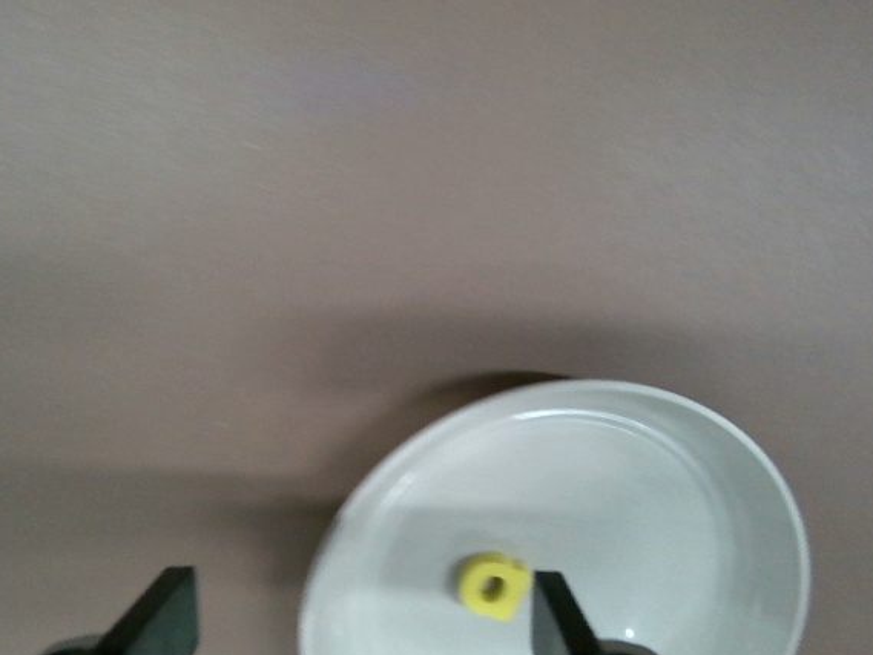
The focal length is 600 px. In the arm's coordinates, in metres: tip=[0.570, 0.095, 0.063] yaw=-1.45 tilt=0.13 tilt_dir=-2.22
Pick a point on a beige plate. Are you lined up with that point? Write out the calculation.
Beige plate: pixel (681, 445)
Going straight down, the gripper lands at: (363, 511)
Error right in the picture: about 0.123 m
Error up in the picture: about 0.015 m
Picture right, in the arm's axes = (cos(yaw), sin(yaw)) = (cos(-1.45), sin(-1.45)) = (0.121, -0.993)
Picture up, in the arm's axes = (-sin(yaw), cos(yaw)) = (0.993, 0.121)
Move = error right * picture right + error up * picture up = 0.123 * (0.121, -0.993) + 0.015 * (0.993, 0.121) = (0.030, -0.120) m
Goal = tip + move = (0.570, 0.095) + (0.030, -0.120) = (0.600, -0.025) m
Distance to move = sqrt(0.030^2 + (-0.120)^2) = 0.124 m
Lined up (within 0.02 m)? 0.124 >= 0.02, so no
